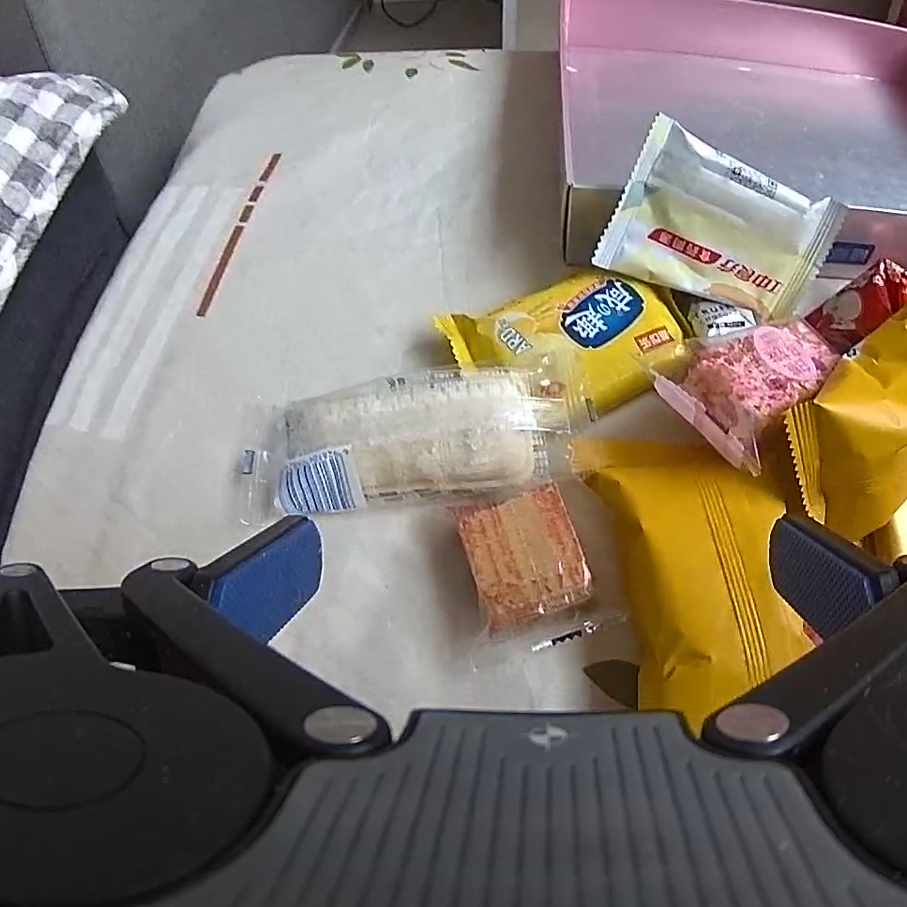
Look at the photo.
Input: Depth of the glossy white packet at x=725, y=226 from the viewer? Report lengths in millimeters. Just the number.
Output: 259
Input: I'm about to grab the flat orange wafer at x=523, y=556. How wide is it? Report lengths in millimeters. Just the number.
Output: 35
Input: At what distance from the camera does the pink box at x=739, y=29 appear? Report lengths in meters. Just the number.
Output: 0.395
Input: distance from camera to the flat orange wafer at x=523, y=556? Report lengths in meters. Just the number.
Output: 0.211
